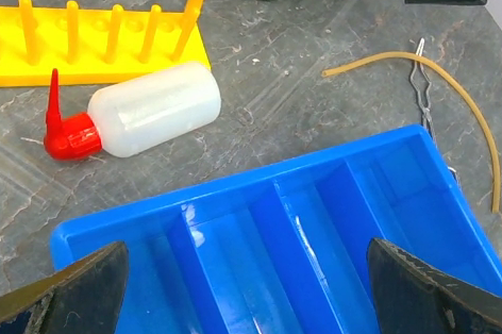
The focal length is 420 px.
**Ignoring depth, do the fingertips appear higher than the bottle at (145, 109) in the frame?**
No.

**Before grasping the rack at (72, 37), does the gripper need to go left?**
Yes.

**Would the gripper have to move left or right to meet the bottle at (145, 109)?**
The bottle at (145, 109)? left.

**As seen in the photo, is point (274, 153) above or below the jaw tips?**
In the photo, point (274, 153) is above the jaw tips.

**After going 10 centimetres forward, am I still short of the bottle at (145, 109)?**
Yes.

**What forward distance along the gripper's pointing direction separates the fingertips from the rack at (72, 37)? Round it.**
Estimated 24 centimetres.

